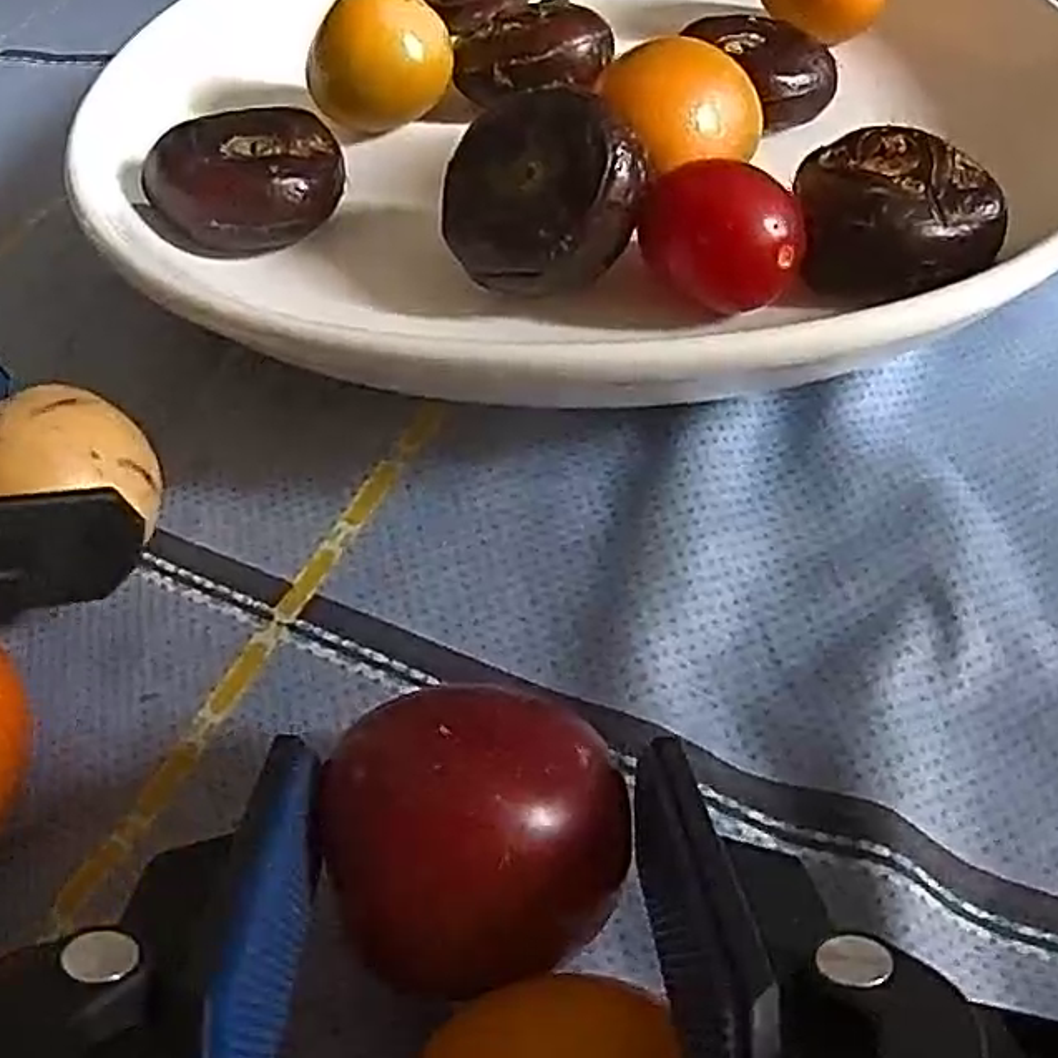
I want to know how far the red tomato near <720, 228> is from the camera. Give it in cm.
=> 17.1 cm.
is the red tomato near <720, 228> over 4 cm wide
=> No.
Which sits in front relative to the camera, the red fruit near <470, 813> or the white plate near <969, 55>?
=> The red fruit.
